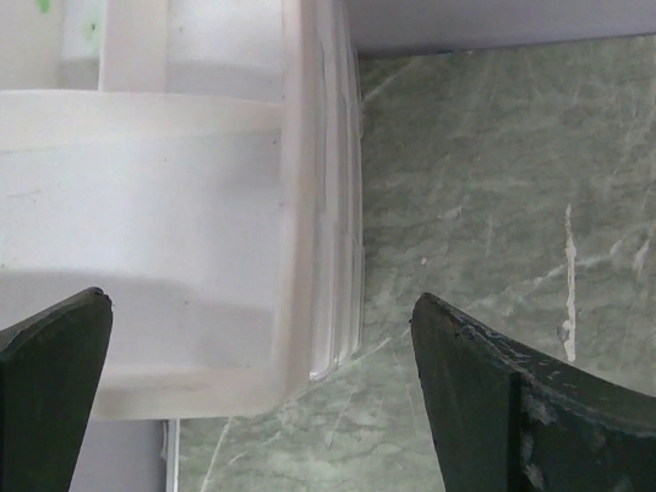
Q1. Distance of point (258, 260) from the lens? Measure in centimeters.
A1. The camera is 19.5 centimeters from point (258, 260).

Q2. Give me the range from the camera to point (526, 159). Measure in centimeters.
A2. Roughly 38.4 centimeters from the viewpoint.

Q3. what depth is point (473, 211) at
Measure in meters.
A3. Looks like 0.385 meters.

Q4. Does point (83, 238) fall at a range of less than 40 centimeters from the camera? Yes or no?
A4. Yes.

